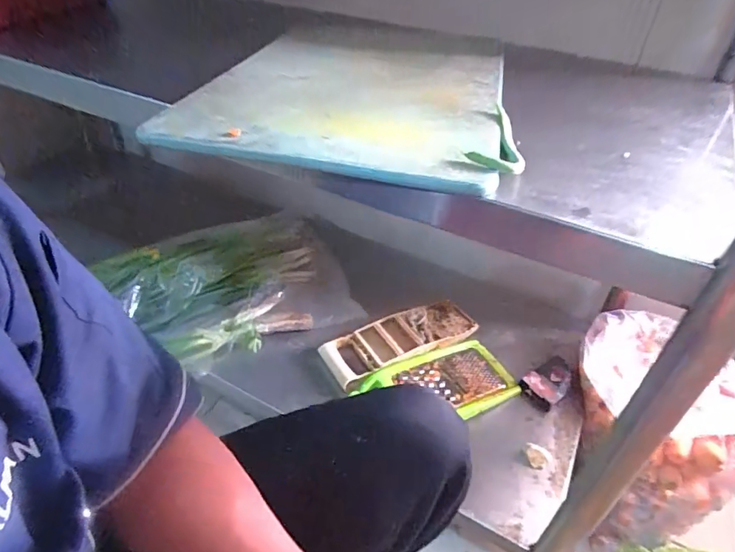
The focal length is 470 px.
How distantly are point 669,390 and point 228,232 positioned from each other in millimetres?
838

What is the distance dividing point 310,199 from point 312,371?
46.3 centimetres

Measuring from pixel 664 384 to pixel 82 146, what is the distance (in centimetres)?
152.6

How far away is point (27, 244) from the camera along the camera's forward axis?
22.3 cm

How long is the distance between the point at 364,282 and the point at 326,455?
0.85m

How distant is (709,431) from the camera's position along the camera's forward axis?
62.4 centimetres

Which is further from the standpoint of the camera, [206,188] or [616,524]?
[206,188]

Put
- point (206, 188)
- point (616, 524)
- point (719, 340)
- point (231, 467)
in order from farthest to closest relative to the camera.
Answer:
point (206, 188), point (616, 524), point (231, 467), point (719, 340)

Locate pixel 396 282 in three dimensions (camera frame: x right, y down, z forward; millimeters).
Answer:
(73, 18, 1195)

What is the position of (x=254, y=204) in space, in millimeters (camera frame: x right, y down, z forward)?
(-289, -182, 1207)

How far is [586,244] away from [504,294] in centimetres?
63.4

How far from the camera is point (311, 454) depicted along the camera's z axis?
1.353ft

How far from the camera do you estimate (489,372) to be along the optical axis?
2.545 feet

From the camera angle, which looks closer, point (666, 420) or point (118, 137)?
point (666, 420)

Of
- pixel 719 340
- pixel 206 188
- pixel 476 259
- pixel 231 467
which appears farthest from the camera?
pixel 206 188

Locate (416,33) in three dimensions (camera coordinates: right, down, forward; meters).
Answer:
(0.079, -0.393, 0.768)

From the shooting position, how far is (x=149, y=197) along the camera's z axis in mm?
1380

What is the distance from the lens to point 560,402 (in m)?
0.75

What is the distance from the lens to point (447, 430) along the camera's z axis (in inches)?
15.24

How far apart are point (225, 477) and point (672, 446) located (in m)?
0.60

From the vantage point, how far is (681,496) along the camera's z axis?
25.85 inches

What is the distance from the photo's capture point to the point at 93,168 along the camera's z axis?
4.526 ft

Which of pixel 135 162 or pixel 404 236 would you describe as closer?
pixel 404 236
